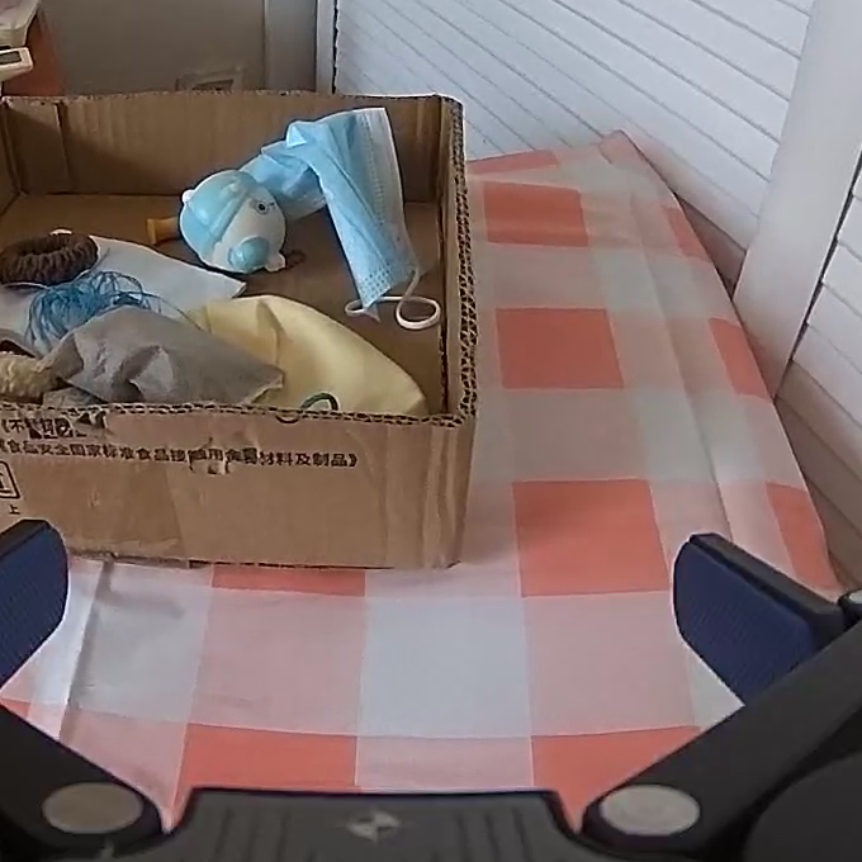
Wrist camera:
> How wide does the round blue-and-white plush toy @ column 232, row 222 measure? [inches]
1.9 in
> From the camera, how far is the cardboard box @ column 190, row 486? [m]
0.305 m
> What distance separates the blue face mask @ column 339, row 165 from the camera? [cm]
41.6 cm
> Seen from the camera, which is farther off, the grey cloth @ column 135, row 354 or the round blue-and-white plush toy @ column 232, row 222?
the round blue-and-white plush toy
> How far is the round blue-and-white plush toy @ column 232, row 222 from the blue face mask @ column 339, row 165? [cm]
5.7 cm
